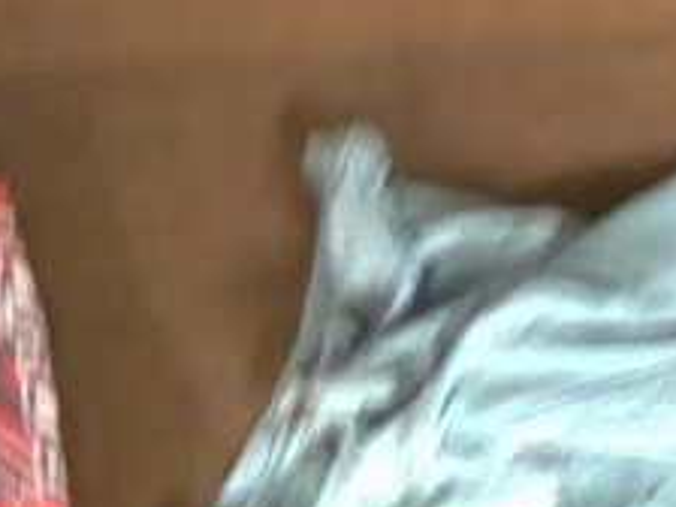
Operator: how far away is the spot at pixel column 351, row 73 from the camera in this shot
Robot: approx. 38.9 cm
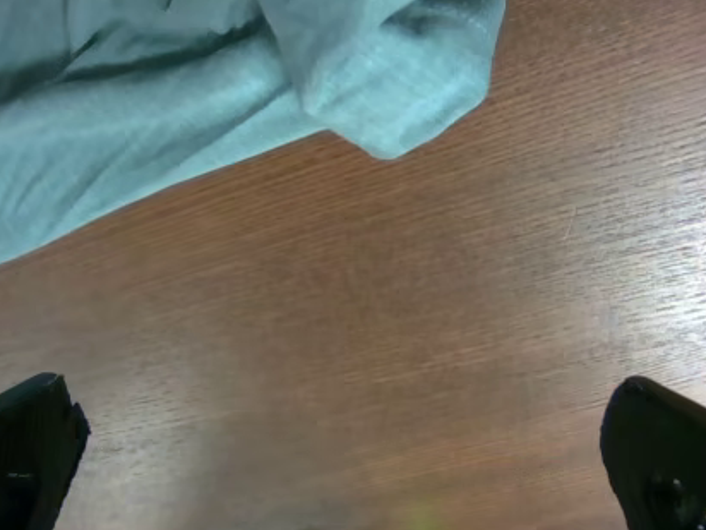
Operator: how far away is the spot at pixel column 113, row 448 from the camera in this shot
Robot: approx. 30.6 cm
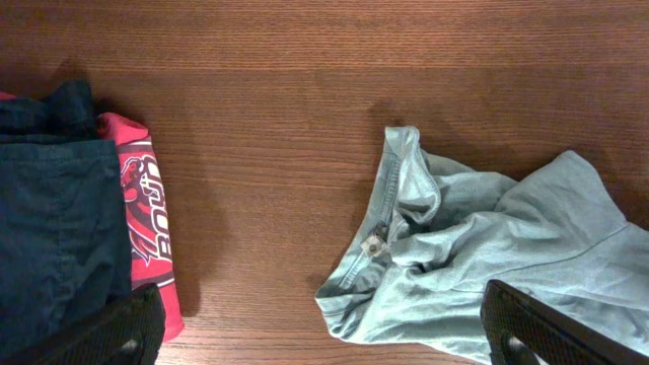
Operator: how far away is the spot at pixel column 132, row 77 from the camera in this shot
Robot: approx. 30.6 cm
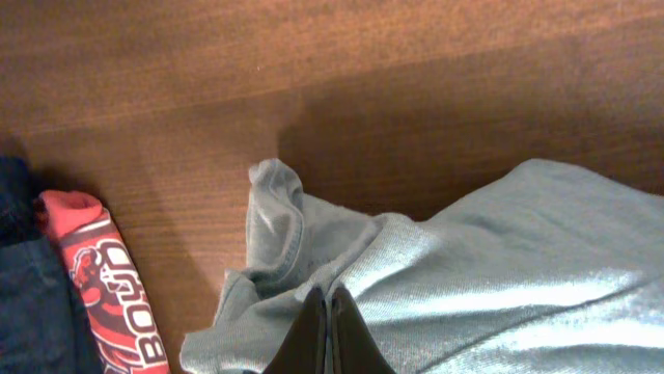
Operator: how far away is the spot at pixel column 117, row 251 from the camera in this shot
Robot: approx. 22.7 cm
